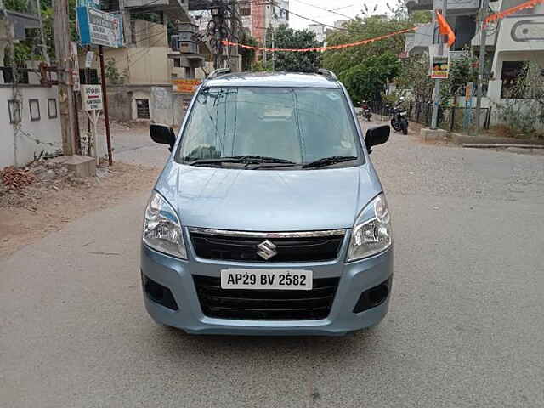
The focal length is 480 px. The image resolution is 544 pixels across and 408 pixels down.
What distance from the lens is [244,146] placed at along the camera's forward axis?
4.00m

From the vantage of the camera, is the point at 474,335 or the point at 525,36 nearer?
the point at 474,335

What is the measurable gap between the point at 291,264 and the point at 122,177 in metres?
7.49

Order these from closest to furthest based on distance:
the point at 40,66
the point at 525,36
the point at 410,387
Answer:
the point at 410,387
the point at 40,66
the point at 525,36

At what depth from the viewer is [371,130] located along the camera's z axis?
443 cm

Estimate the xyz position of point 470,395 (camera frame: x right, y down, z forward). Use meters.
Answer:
(1.20, 1.16, 2.92)

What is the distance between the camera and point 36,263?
501cm

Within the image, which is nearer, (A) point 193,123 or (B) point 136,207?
(A) point 193,123

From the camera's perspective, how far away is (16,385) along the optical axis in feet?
9.71

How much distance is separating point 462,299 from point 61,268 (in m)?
3.88

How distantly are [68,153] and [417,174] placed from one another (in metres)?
7.30

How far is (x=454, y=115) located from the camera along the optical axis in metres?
17.6

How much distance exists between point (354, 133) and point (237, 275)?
6.15 ft

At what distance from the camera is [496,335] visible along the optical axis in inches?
144

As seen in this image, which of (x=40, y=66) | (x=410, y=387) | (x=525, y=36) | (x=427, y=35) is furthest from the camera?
(x=427, y=35)

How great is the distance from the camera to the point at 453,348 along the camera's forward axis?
345 cm

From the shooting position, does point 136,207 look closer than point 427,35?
Yes

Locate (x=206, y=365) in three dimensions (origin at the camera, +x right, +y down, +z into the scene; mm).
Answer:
(-437, 1075, 3199)

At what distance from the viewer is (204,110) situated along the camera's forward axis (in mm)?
4355

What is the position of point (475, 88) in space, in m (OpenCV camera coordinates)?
(8.19, -4.63, 19.38)

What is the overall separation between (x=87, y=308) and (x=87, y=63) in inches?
288

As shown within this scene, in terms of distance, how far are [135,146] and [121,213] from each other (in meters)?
8.24

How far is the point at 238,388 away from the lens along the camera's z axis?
2.97m
